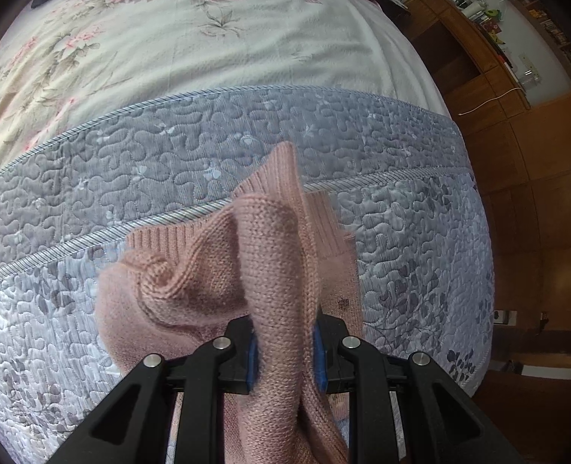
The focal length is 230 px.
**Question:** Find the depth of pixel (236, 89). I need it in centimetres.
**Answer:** 26.3 centimetres.

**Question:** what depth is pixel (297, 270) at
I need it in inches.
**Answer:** 3.5 inches.

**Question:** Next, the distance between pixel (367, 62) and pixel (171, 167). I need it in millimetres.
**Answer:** 423 millimetres.

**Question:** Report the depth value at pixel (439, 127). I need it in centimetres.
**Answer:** 40.5 centimetres.

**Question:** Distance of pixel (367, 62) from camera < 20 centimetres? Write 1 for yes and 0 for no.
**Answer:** 0

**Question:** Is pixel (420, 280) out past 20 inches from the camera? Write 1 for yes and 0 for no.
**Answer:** 0

